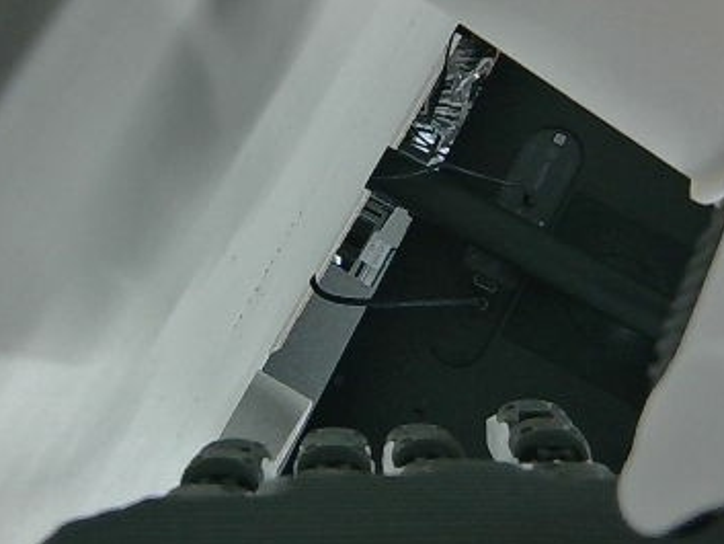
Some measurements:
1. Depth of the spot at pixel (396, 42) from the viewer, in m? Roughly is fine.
0.39
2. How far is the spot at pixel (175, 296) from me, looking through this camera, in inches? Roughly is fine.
11
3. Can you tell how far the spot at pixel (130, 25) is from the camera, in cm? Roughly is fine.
16
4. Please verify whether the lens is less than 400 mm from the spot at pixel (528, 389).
no
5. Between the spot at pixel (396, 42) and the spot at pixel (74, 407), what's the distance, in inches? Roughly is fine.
9
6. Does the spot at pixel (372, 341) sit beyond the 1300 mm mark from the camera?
no
